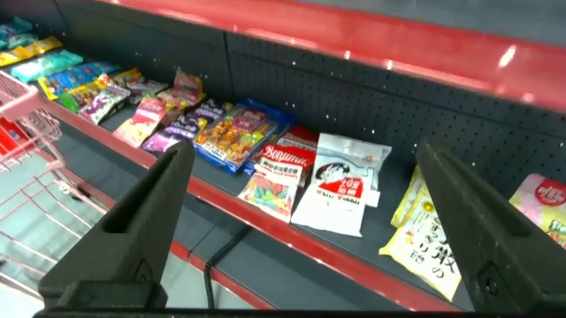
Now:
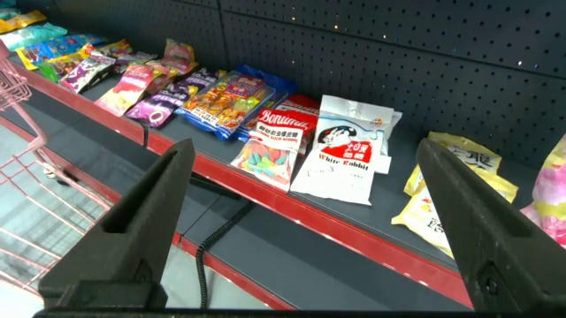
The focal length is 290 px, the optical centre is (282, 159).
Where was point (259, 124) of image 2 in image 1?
[263, 159]
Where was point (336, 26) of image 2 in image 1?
[332, 73]
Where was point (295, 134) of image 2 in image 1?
[295, 171]
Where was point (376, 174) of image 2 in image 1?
[366, 207]
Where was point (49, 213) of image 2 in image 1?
[64, 228]
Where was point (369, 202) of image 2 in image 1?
[360, 234]
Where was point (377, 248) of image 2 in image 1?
[366, 275]
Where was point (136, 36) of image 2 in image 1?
[147, 64]
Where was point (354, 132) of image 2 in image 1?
[347, 169]
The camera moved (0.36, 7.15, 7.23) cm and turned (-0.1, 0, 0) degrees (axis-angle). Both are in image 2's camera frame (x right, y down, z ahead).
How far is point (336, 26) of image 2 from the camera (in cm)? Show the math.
In image 1: (332, 73)
Lens distortion: small
With the camera's turn undone = (332, 73) rotated by (0.1, 0, 0) degrees = (332, 72)
Shift in y = 72 - 26 = 46 px
Pixels from centre = 72 - 159 = -87 px
Depth = (focal length × move down - pixels from centre × move ahead) / shift = (290 × 7.15 - (-87) × 7.23) / 46 = (2073.5 - (-629.01)) / 46 = 2702.51 / 46 = 58.8 cm
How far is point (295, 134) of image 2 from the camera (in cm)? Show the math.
In image 1: (295, 171)
Lens distortion: small
With the camera's turn undone = (295, 171) rotated by (0.1, 0, 0) degrees = (295, 170)
Shift in y = 170 - 134 = 36 px
Pixels from centre = 170 - 159 = 11 px
Depth = (focal length × move down - pixels from centre × move ahead) / shift = (290 × 7.15 - 11 × 7.23) / 36 = (2073.5 - 79.53) / 36 = 1993.97 / 36 = 55.4 cm
